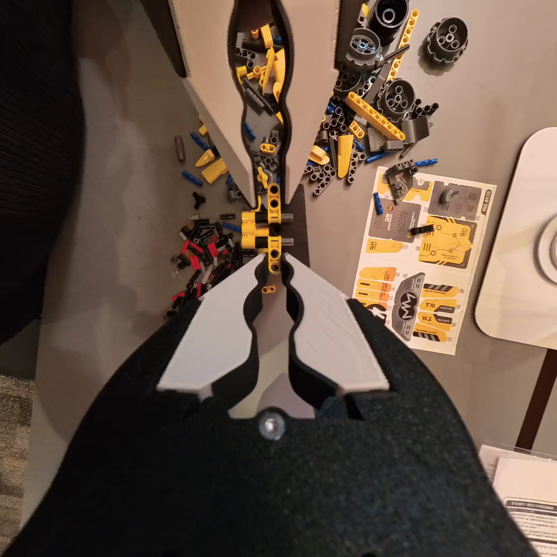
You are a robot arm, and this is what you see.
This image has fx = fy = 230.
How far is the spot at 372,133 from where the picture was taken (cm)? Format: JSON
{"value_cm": 24.0}

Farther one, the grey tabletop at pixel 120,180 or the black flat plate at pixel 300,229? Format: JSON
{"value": "grey tabletop"}

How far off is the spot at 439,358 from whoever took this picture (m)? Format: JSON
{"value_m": 0.271}

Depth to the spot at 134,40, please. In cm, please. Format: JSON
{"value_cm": 24.1}

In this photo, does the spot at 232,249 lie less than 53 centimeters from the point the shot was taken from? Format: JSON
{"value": true}

